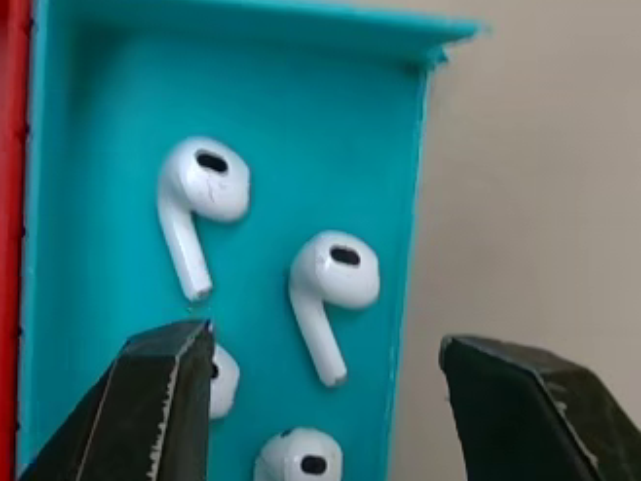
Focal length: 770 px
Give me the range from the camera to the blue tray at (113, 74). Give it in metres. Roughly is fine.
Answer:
Looks like 0.14m.
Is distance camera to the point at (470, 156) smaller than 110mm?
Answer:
No.
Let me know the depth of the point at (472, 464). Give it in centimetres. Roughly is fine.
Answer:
Approximately 9cm.
